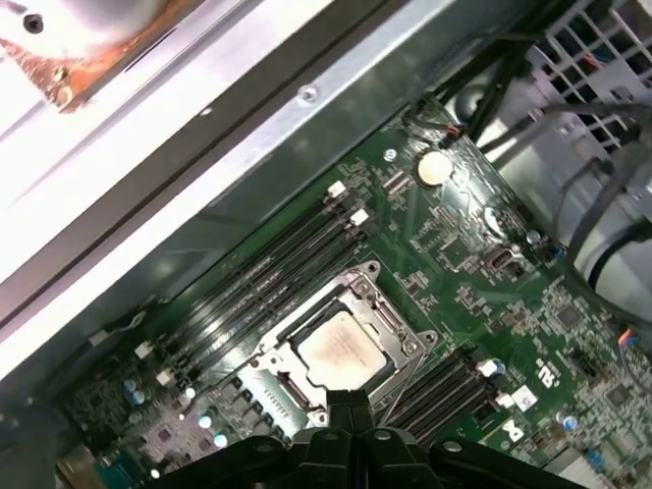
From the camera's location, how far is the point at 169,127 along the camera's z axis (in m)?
0.273

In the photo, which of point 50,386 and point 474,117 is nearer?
point 50,386

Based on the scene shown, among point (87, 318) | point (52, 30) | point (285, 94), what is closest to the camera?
point (285, 94)

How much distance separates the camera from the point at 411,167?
0.247 metres

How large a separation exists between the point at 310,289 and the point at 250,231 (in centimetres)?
5.1

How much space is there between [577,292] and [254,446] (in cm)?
22.5

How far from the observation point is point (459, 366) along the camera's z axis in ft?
0.801

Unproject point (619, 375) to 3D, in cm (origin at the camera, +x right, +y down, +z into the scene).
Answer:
(18.2, 7.8, 24.6)

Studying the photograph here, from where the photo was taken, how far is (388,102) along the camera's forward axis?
207 mm

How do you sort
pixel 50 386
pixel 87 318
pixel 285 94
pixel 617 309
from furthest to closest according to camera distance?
1. pixel 617 309
2. pixel 50 386
3. pixel 87 318
4. pixel 285 94

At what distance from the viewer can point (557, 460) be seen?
24.3cm

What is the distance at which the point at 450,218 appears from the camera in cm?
24.7

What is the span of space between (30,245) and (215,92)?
6.50 inches

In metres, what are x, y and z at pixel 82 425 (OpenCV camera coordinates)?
(-0.150, 0.109, 0.247)

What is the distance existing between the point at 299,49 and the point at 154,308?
0.628ft

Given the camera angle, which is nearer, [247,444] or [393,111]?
[247,444]

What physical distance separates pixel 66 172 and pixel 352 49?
25.3cm

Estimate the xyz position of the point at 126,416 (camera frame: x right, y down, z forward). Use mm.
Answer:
(-125, 106, 254)

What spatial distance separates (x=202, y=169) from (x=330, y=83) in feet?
0.124

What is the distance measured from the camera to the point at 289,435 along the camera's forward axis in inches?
9.85

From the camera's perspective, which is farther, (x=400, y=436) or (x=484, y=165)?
(x=484, y=165)

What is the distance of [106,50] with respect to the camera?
0.859 ft

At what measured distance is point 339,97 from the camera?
0.101 m
